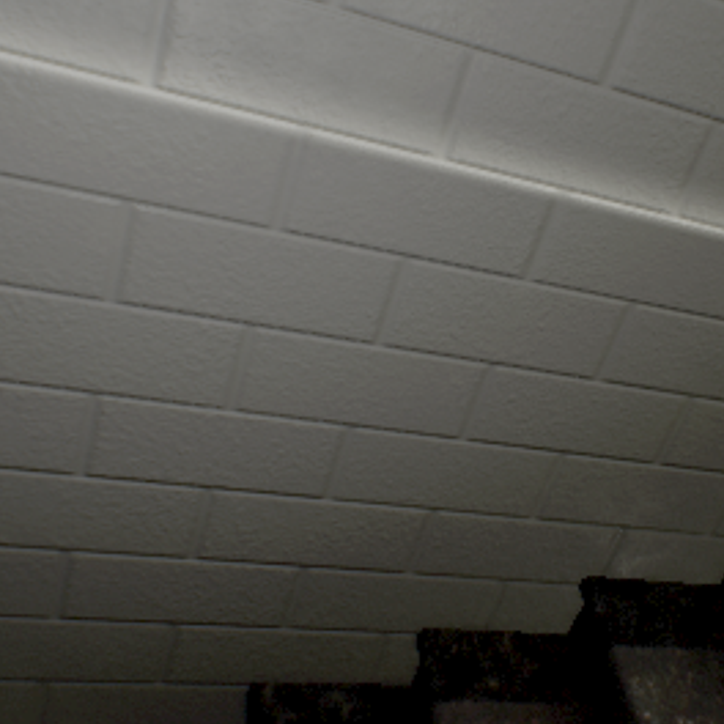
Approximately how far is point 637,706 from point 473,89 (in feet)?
3.67

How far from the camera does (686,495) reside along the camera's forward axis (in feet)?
5.61

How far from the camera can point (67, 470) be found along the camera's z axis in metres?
1.53

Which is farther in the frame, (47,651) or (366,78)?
(47,651)

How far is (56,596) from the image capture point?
1.69 m

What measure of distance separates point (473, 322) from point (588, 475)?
0.44 metres

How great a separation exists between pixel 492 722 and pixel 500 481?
0.45 meters

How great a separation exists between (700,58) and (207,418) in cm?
95

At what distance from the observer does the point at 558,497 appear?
1676 millimetres

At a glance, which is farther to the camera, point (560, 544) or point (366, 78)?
point (560, 544)

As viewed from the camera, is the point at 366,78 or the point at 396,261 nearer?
the point at 366,78

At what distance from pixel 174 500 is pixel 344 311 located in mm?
458

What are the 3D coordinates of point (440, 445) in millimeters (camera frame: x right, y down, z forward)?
(148, 143, 1571)

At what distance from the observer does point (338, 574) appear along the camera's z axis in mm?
1732

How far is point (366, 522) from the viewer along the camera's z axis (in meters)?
1.66

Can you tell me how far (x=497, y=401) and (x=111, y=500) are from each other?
2.16ft

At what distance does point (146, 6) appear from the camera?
111cm

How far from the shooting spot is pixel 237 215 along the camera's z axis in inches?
50.5

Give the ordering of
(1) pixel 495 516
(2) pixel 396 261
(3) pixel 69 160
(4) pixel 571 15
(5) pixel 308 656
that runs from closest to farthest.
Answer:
(4) pixel 571 15 → (3) pixel 69 160 → (2) pixel 396 261 → (1) pixel 495 516 → (5) pixel 308 656

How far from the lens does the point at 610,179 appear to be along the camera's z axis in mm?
1290

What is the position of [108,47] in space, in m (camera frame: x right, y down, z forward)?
(-0.31, -0.40, 1.14)

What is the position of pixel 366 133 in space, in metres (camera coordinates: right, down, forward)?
(0.01, -0.32, 1.22)

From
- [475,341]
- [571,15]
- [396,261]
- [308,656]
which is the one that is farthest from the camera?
[308,656]
